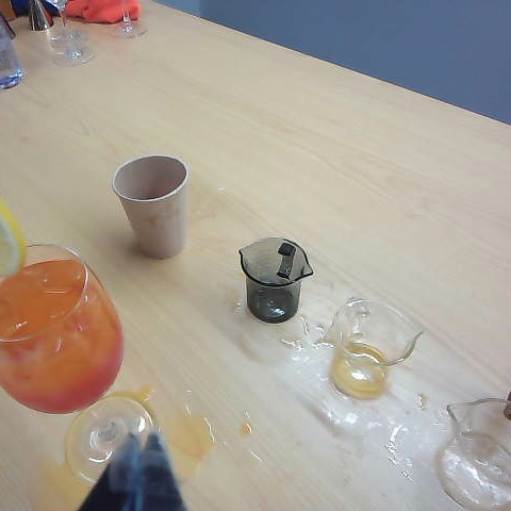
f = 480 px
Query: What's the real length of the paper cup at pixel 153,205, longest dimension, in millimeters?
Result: 107 mm.
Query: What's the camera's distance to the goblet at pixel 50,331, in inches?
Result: 10 in.
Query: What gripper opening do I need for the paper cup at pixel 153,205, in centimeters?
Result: 6 cm.
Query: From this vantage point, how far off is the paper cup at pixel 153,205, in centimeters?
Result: 46 cm.
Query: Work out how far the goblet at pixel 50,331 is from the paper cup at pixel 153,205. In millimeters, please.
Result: 237 mm.
